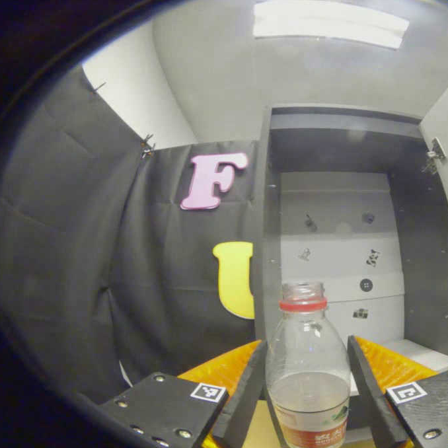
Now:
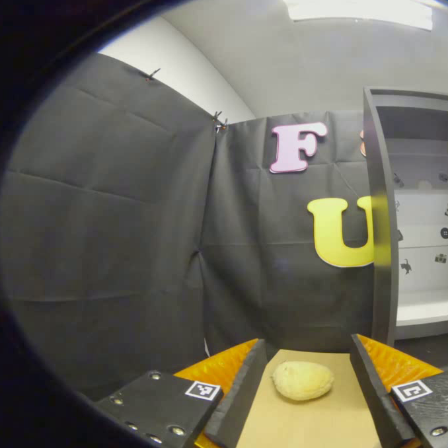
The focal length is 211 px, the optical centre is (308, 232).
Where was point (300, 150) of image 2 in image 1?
[215, 184]
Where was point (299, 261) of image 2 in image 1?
[202, 309]
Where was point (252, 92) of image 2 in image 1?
[201, 116]
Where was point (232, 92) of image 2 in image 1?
[178, 113]
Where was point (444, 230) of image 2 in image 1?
[365, 282]
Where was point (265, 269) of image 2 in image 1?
[167, 315]
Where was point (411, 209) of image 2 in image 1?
[324, 258]
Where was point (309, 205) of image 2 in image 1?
[215, 249]
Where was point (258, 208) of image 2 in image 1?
[163, 247]
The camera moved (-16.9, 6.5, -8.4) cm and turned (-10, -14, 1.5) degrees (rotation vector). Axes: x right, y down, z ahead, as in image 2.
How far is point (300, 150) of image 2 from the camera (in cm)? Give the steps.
Same point in image 1: (215, 184)
Lens distortion: too large to triangulate
Estimated depth ≈ 95.1 cm
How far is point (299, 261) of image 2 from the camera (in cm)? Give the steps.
Same point in image 1: (202, 309)
Lens distortion: too large to triangulate
Estimated depth ≈ 82.7 cm
